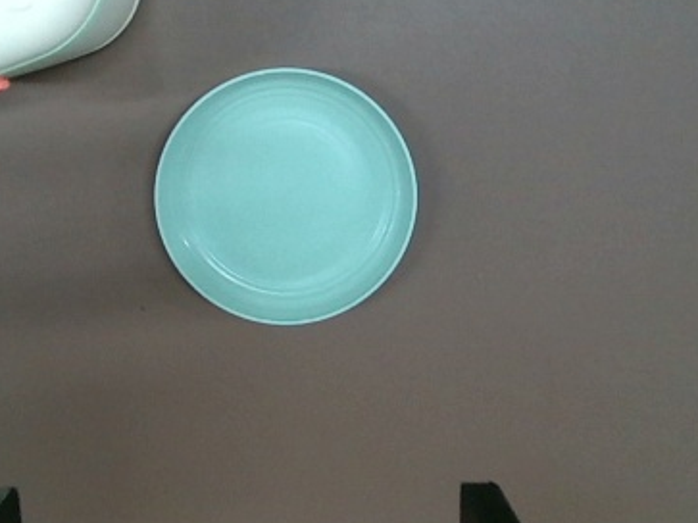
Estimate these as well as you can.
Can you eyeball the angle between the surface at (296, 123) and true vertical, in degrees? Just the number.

88

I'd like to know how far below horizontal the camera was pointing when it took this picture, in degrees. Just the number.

74

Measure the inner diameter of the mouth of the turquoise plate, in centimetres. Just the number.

18

